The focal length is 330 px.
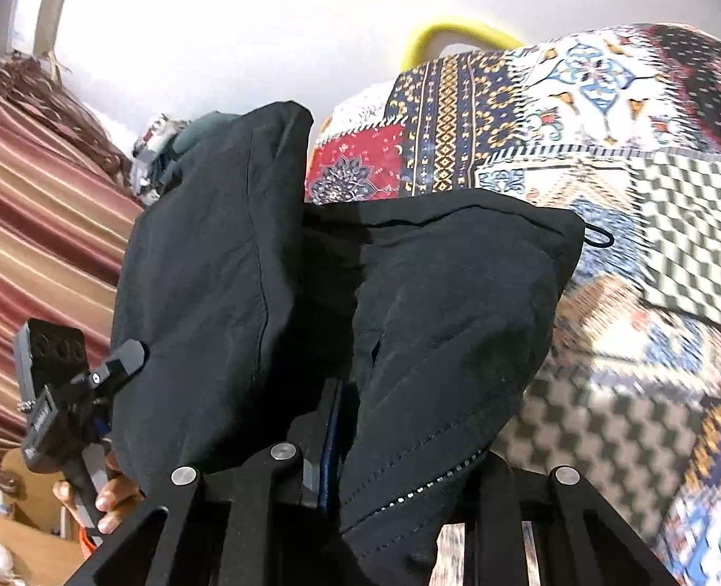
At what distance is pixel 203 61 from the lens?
102.5 cm

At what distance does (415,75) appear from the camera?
38.9 cm

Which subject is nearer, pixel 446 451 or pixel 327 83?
pixel 446 451

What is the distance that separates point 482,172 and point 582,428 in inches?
9.86

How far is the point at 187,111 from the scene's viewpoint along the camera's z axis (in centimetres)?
130.3

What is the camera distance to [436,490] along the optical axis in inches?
2.32

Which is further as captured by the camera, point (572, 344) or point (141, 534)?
point (572, 344)

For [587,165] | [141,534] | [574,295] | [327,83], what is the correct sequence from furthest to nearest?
[327,83], [587,165], [574,295], [141,534]

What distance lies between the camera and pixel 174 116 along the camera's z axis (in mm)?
1338

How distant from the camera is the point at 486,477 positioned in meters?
0.063

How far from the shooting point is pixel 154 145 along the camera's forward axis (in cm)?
117.9

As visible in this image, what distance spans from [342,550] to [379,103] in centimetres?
46.9

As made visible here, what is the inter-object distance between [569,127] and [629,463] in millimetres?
286

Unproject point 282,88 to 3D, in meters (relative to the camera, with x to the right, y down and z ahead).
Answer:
(-0.330, -0.863, 1.153)

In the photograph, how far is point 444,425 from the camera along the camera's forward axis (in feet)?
0.223

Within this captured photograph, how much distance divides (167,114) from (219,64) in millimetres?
496

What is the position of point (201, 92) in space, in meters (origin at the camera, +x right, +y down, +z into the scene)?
(-0.751, -0.954, 1.191)

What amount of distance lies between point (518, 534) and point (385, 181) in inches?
14.28

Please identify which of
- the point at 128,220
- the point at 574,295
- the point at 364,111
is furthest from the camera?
the point at 128,220

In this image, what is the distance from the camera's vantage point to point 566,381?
6.14 inches

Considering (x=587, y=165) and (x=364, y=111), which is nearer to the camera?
(x=587, y=165)

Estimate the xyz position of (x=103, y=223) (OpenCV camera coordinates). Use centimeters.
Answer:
(-129.9, -37.1, 123.8)

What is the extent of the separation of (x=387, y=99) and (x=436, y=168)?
15.0 centimetres
